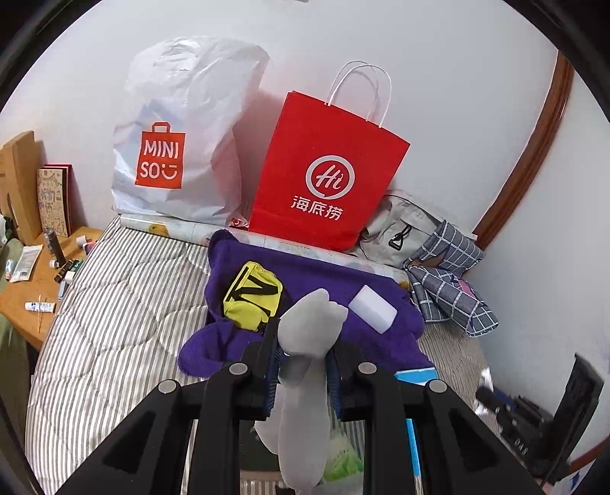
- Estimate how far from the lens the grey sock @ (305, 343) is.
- 9.3 cm
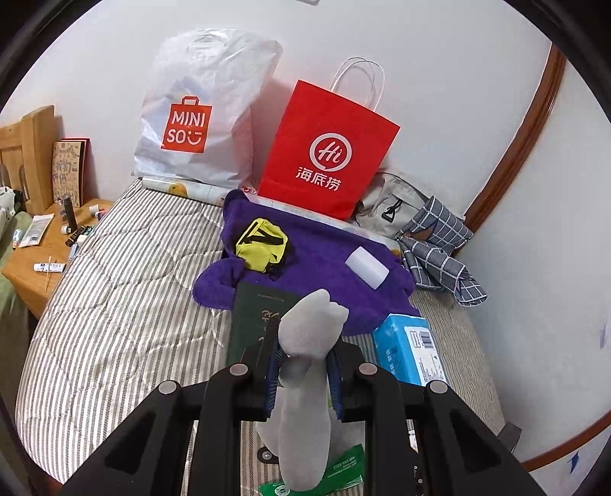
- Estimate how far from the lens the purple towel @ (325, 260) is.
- 43.5 cm
